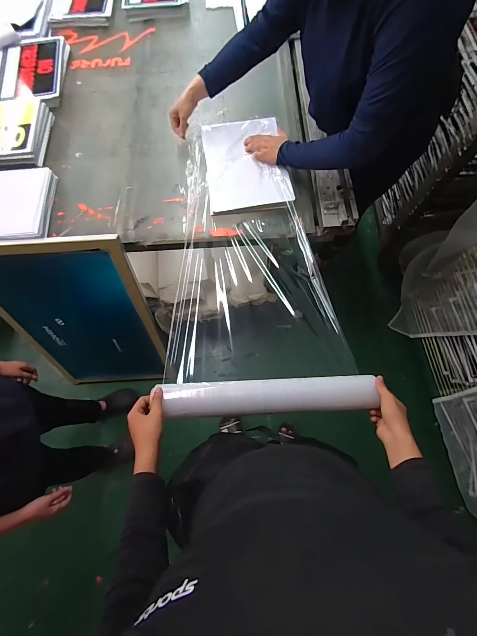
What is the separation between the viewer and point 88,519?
1319 millimetres

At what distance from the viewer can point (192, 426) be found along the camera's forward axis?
142.0 cm

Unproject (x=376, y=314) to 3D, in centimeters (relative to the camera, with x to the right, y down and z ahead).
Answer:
(80.1, -2.0, 163.5)

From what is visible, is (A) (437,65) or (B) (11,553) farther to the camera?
(B) (11,553)

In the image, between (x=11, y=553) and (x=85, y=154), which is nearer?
(x=85, y=154)

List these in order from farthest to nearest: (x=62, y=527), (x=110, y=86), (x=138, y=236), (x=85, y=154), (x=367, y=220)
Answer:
1. (x=367, y=220)
2. (x=62, y=527)
3. (x=110, y=86)
4. (x=85, y=154)
5. (x=138, y=236)

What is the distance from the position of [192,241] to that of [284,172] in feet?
1.201

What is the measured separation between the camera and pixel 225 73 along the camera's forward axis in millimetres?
865

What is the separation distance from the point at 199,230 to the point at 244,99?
0.614 meters

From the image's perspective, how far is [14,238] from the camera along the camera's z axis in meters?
0.889

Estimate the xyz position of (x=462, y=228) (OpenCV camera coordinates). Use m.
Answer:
(0.840, -0.337, 1.055)

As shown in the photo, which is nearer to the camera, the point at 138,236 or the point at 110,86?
the point at 138,236

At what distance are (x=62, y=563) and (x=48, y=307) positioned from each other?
1.139 meters

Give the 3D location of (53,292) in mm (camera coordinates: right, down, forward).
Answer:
(-814, -114, 1240)

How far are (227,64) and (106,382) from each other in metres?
1.540

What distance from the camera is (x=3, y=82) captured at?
3.528ft

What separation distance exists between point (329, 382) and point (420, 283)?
1001 mm

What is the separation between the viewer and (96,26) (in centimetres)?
124.5

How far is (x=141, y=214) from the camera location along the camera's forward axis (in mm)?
919

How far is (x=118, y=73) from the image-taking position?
45.52 inches

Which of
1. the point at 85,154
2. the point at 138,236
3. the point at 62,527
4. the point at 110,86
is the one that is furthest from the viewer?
the point at 62,527

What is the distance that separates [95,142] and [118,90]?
291 mm

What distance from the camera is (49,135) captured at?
101.4cm
